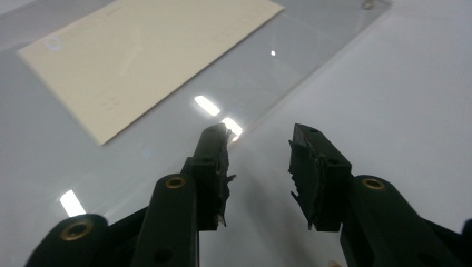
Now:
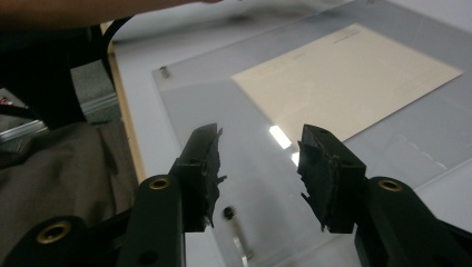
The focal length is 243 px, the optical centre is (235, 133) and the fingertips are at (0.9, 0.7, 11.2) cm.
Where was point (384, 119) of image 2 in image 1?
[209, 67]
